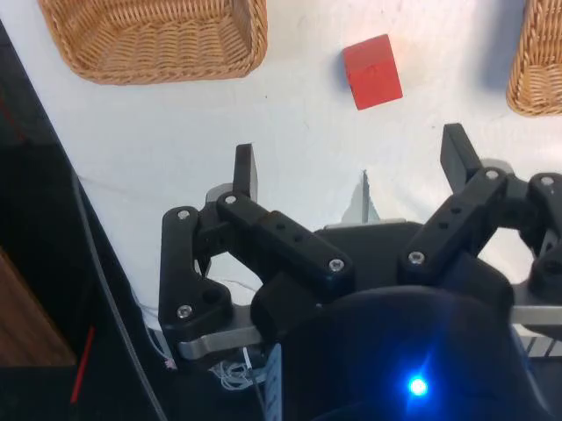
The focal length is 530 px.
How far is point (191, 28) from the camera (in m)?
0.537
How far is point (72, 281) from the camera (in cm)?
128.3
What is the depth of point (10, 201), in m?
1.508
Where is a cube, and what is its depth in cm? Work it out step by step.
Pixel: (372, 71)
Opposite edges: (363, 41), (379, 103)
Size in pixels = √((379 - 363)² + (103 - 41)²) = 64 px
Physical size ≈ 6.7 cm
Distance = focal length × physical size / size in pixels = 530 × 6.7 / 64 = 55.5 cm
